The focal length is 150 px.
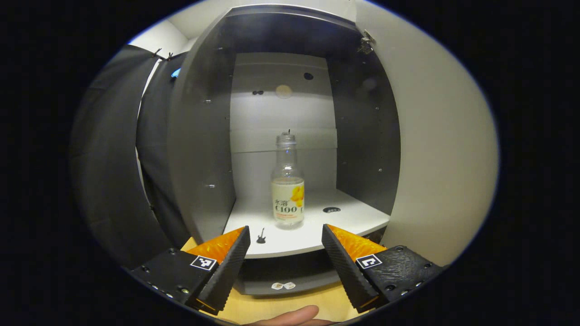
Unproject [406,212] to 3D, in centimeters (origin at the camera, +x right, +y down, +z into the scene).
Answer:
(21.2, 9.8, 18.3)

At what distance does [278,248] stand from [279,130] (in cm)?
33.6

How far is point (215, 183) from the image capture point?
234mm

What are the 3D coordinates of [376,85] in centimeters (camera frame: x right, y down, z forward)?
(19.0, -19.6, 22.4)

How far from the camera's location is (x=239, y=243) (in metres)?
0.106

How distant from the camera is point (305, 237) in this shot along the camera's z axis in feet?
0.694

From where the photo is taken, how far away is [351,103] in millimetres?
337

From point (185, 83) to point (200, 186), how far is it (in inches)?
6.03

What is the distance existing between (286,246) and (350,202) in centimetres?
22.5

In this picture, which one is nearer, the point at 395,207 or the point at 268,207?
the point at 395,207

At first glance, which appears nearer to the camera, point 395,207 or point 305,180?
point 395,207

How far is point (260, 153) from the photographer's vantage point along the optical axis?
39.8 cm

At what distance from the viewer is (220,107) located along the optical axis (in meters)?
0.268

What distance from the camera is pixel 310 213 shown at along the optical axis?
0.306m

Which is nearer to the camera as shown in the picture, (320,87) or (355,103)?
(355,103)

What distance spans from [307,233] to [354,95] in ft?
1.275

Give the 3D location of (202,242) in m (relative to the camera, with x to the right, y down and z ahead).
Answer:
(-0.109, 0.112, 0.130)

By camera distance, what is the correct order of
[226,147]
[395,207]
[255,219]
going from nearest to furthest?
[395,207] → [255,219] → [226,147]

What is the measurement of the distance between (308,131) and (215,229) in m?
0.371

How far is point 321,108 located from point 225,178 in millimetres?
363

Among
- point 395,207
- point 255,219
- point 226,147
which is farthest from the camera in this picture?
point 226,147

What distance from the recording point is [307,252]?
0.185m

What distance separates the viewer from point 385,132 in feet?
0.784
